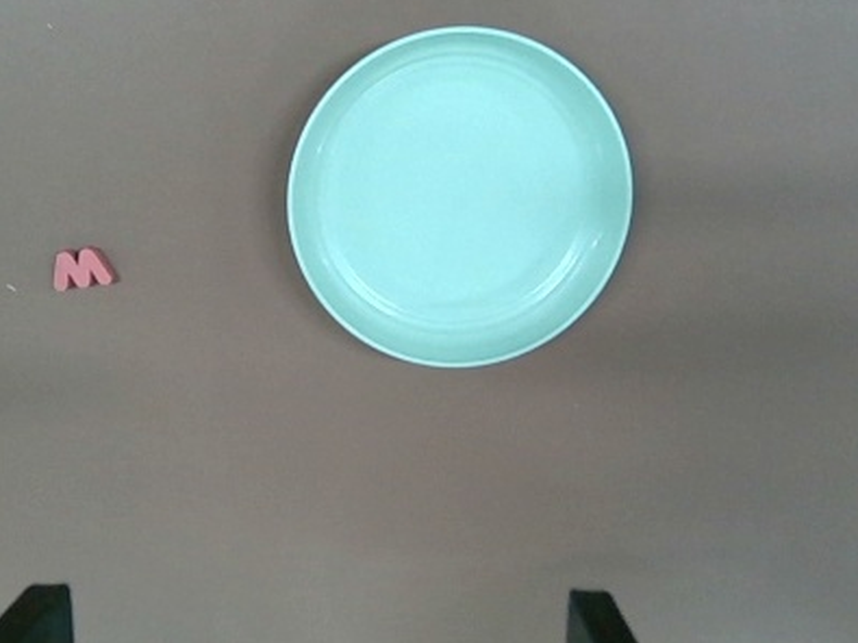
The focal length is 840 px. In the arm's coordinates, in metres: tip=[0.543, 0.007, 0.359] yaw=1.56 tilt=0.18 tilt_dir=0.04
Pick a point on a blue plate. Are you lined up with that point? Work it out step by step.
Blue plate: at (461, 190)
Spot straight below the gripper: (352, 227)
Gap right in the picture ≈ 0.065 m
Gap up in the picture ≈ 0.022 m
Picture right, in the arm's axes = (cos(yaw), sin(yaw)) = (cos(1.56), sin(1.56)) = (0.011, 1.000)
Picture up, in the arm's axes = (-sin(yaw), cos(yaw)) = (-1.000, 0.011)
Move = gap right × picture right + gap up × picture up = 0.065 × (0.011, 1.000) + 0.022 × (-1.000, 0.011) = (-0.021, 0.065) m
Target = tip + move = (0.543, 0.007) + (-0.021, 0.065) = (0.522, 0.072) m
Length of the move = √((-0.021)² + 0.065²) = 0.068 m
Lined up (within 0.02 m)? 0.068 ≥ 0.02, so no
